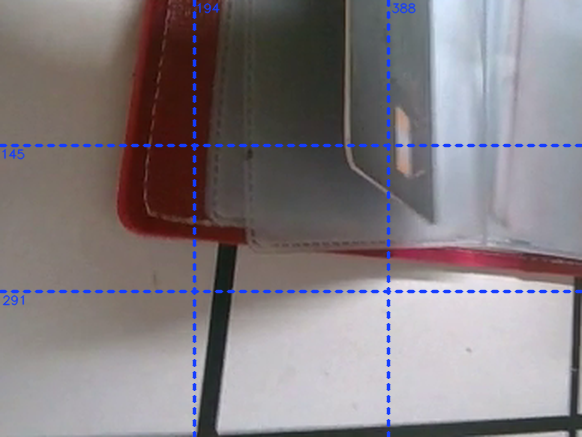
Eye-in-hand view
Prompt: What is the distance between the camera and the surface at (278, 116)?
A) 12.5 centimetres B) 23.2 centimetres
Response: A

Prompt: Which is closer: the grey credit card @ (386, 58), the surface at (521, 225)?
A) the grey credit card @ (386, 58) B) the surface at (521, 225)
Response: A

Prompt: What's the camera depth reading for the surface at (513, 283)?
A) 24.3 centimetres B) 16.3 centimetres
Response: B

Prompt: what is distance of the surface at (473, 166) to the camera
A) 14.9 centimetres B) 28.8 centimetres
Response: A

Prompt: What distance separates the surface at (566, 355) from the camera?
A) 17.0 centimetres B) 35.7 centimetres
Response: A

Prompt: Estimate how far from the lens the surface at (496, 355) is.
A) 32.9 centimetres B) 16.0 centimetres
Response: B

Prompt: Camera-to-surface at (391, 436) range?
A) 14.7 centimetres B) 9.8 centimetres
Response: A

